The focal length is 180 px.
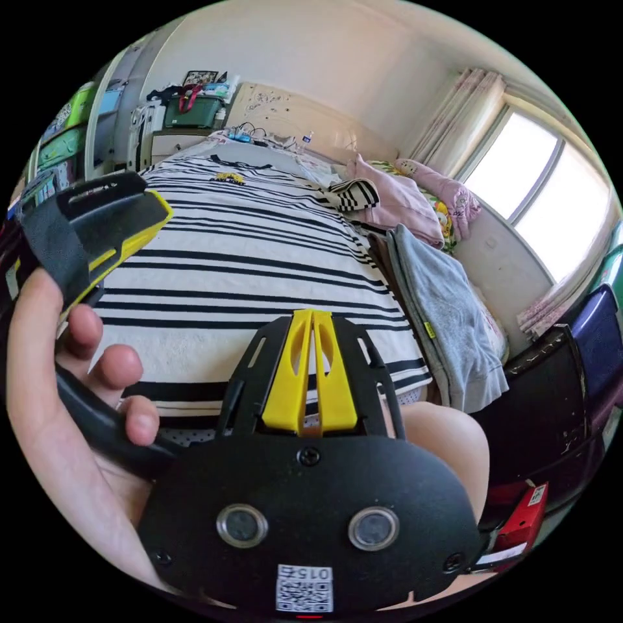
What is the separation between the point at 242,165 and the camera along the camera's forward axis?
1.684ft

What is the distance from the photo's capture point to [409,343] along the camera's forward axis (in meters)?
0.288

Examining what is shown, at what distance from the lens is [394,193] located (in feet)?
1.733

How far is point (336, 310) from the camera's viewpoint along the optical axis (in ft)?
0.821

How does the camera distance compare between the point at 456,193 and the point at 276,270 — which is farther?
the point at 456,193

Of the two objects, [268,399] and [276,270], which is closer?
[268,399]

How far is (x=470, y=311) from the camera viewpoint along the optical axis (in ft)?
1.229

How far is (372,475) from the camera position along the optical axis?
0.038m

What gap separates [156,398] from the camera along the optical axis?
0.102m

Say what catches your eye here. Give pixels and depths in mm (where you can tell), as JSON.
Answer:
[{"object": "grey garment", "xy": [441, 305], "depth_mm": 350}, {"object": "bed", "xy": [483, 317]}, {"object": "pink clothes", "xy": [402, 201], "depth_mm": 528}]

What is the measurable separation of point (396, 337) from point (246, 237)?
28.8 centimetres

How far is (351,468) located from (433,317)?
0.366 metres

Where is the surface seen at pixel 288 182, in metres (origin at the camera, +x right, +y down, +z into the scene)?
(-0.085, -0.467, 0.538)

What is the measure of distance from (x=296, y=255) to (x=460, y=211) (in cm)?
196.0

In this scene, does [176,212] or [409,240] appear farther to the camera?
[409,240]

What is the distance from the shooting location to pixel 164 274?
164 mm

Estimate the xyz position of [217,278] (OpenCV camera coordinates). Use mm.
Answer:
(-112, -45, 194)

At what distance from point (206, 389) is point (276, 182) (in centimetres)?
63.5
